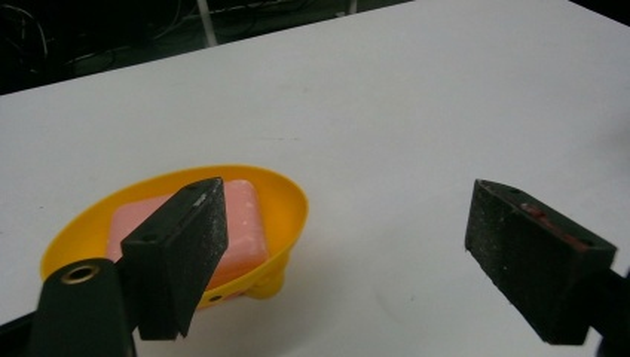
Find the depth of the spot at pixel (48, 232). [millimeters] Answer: roughly 221 mm
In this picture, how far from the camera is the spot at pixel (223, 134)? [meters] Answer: roughly 0.281 m
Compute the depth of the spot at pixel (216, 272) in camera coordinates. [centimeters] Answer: roughly 15.6 cm
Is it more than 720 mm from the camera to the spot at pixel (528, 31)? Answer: no
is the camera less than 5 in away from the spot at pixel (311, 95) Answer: no
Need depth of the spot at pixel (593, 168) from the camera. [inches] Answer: roughly 10.0 in
